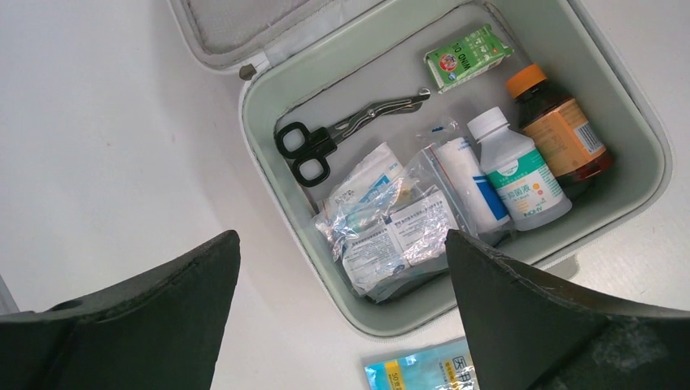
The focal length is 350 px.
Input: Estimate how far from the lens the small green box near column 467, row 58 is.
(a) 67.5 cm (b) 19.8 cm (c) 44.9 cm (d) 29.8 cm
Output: d
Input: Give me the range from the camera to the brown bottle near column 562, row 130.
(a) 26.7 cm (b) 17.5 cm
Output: a
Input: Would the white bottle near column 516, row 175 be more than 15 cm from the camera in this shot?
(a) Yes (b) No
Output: a
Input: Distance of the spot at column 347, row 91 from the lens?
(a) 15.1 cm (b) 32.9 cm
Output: b
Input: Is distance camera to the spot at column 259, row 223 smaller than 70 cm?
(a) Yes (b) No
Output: a
